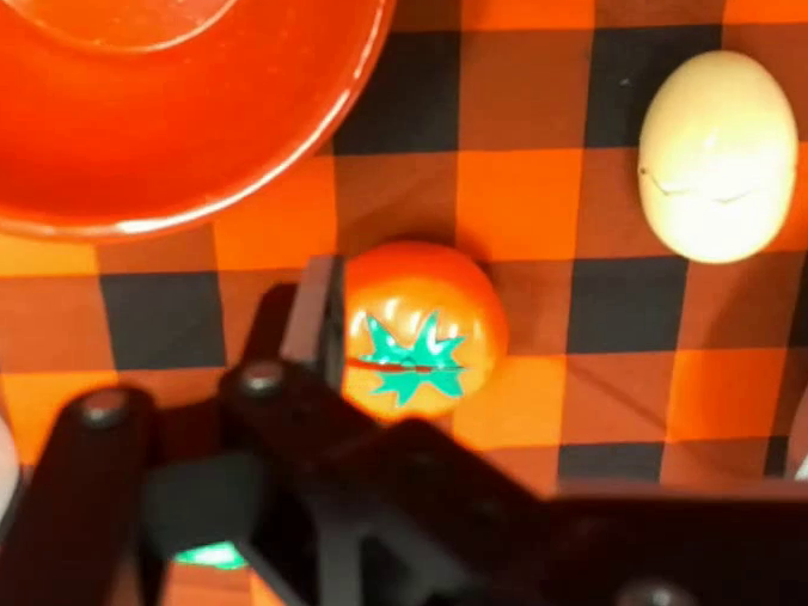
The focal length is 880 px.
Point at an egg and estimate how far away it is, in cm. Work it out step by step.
Pixel: (721, 132)
Edge pixels: (717, 51), (717, 262)
Apparent span = 262 - 51 = 211 px
Actual span ≈ 6.4 cm
Depth = focal length × actual span / apparent span = 880 × 6.4 / 211 = 26.7 cm
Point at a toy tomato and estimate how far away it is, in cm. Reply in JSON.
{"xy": [423, 305], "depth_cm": 26.6}
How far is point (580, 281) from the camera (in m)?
0.304
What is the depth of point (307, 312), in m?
0.135
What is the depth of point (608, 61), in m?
0.273
